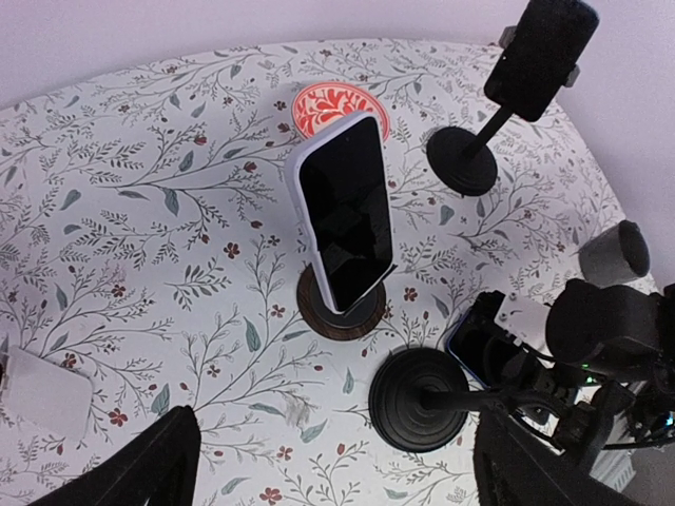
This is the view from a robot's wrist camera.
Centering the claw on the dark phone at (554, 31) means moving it eight inches right and six inches up.
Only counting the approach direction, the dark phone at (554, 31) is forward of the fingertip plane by ten inches.
